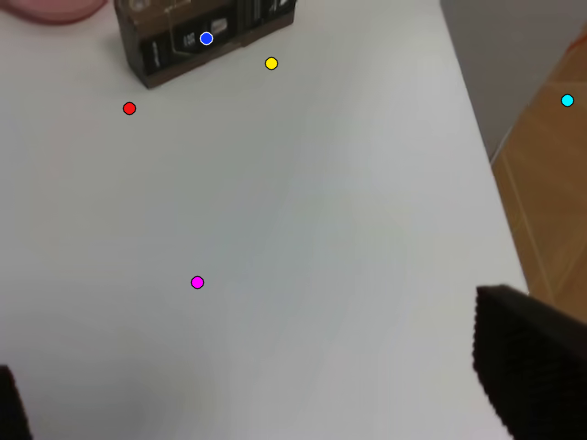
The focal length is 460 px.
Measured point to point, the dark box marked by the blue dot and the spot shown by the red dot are 3.7 inches apart.
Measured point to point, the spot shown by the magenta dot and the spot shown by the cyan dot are 65.7 inches apart.
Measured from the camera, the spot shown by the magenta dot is 13.0 inches away.
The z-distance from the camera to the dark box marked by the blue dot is 16.4 inches.
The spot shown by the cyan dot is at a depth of 62.7 inches.
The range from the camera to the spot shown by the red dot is 16.0 inches.
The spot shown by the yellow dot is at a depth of 18.1 inches.
